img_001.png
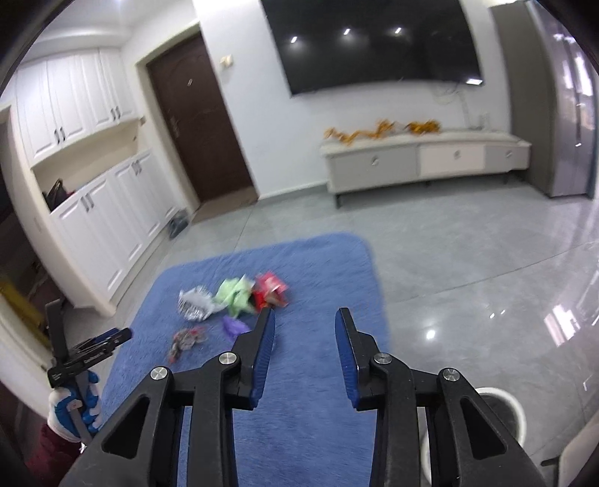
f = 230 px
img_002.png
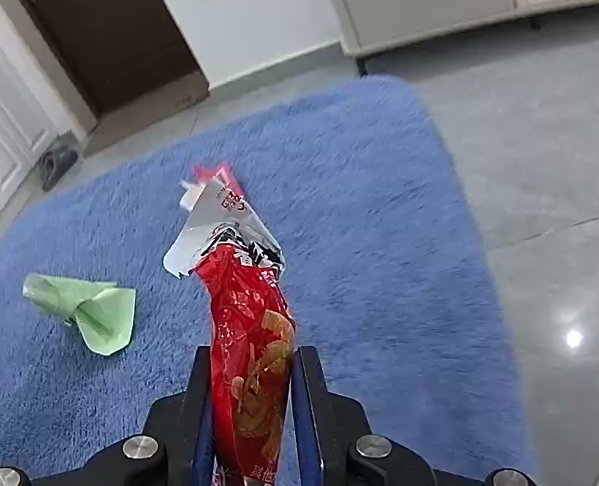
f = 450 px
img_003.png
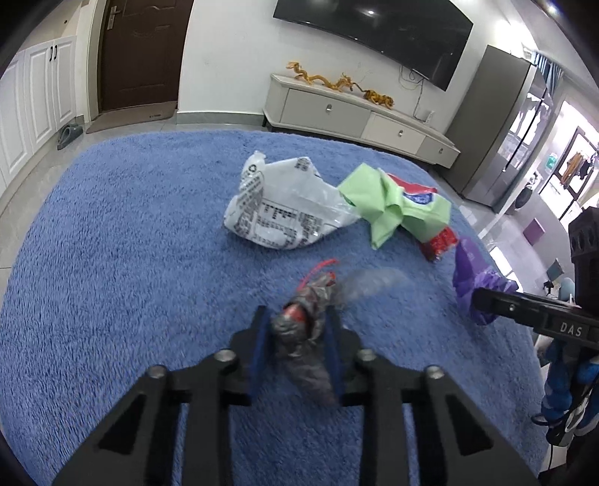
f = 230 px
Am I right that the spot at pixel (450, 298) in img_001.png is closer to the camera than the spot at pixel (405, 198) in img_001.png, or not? Yes.
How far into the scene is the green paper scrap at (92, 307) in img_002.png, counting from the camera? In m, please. 0.318 metres.
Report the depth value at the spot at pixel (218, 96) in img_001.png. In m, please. 1.847 metres.
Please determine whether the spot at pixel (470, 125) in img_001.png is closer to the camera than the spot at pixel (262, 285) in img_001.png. No.
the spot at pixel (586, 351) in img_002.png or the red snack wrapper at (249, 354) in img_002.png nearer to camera The red snack wrapper at (249, 354) in img_002.png.
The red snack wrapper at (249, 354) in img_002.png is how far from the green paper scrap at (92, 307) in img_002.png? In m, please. 0.258 metres.
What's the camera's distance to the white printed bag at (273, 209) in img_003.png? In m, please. 0.161 metres.
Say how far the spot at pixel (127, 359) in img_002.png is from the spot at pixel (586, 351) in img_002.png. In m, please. 0.680 metres.
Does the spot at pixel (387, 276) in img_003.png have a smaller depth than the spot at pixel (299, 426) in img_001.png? Yes.
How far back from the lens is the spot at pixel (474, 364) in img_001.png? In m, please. 0.564 metres.
